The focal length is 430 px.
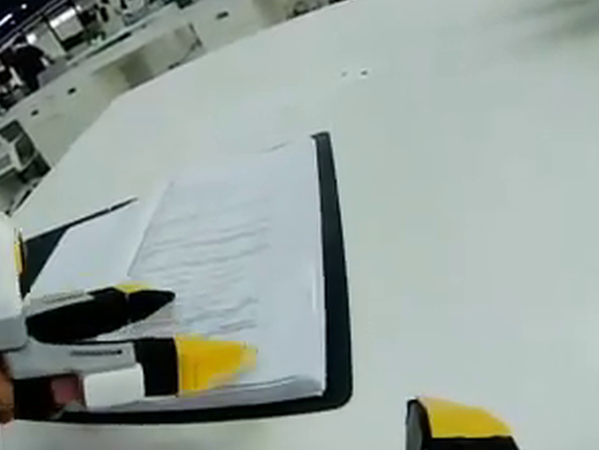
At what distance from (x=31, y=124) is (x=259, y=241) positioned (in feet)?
9.572

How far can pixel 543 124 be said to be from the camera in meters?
0.339

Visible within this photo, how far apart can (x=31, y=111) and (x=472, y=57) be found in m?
2.927

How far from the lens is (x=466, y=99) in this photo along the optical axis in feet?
1.368

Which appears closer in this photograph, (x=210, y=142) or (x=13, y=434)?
(x=13, y=434)

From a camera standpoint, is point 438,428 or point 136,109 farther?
point 136,109

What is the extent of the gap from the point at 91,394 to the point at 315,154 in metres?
0.318

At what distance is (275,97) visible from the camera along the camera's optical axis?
61.5 centimetres

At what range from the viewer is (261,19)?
2249 millimetres

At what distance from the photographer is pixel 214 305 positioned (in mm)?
300

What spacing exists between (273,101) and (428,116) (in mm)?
264

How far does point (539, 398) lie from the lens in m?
0.179

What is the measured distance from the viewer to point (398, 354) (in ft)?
0.767

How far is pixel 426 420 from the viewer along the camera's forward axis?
0.140m

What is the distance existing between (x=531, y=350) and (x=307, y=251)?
175mm

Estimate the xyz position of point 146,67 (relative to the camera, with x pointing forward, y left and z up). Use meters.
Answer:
(3.175, 1.212, 1.312)

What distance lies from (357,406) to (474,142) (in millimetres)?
253

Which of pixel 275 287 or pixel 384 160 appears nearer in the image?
pixel 275 287

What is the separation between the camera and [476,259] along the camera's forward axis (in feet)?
0.868

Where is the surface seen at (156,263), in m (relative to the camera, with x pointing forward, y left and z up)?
(0.372, 0.130, -0.036)

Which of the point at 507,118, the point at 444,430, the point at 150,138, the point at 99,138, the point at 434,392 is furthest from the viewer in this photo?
the point at 99,138

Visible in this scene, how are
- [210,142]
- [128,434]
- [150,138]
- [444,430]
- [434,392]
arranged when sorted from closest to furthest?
[444,430]
[434,392]
[128,434]
[210,142]
[150,138]

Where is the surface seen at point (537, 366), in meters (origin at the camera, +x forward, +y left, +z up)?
(0.193, -0.131, -0.072)
